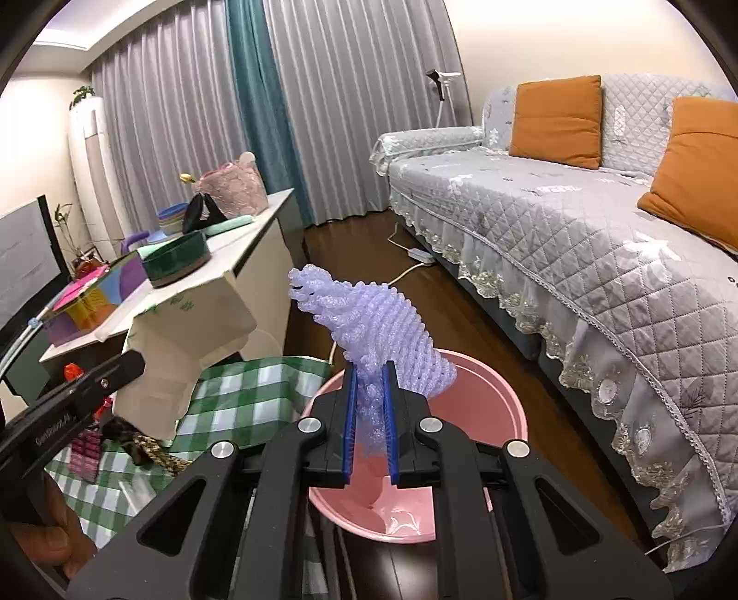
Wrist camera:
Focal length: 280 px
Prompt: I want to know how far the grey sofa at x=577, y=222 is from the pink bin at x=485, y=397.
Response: Somewhere around 295 mm.

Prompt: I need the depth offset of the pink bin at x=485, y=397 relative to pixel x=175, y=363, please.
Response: The pink bin at x=485, y=397 sits 143 mm further back.

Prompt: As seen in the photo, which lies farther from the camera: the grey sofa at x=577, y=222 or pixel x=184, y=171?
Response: My answer is pixel x=184, y=171.

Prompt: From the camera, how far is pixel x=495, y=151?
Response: Its depth is about 1302 mm.

